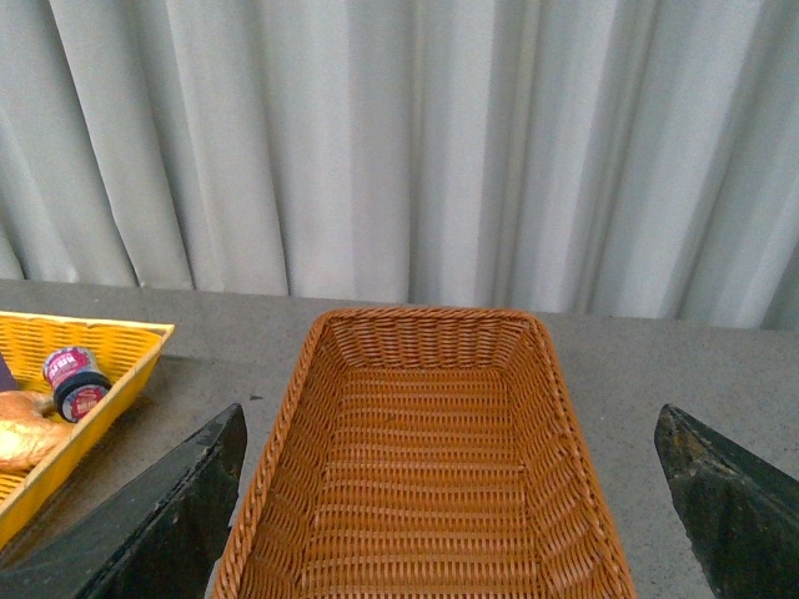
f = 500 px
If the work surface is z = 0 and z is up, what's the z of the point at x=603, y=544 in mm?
67 millimetres.

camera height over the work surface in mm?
346 millimetres.

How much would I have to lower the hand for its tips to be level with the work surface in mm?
276 millimetres.

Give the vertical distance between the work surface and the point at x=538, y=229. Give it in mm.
111 millimetres.

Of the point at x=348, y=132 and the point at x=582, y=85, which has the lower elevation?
The point at x=348, y=132.

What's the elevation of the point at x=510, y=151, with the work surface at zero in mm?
209 millimetres.

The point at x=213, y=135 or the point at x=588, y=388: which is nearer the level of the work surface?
The point at x=588, y=388.

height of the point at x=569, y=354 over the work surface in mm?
0 millimetres.

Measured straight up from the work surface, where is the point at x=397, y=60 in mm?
309 millimetres.

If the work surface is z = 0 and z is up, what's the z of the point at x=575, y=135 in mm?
234 millimetres.

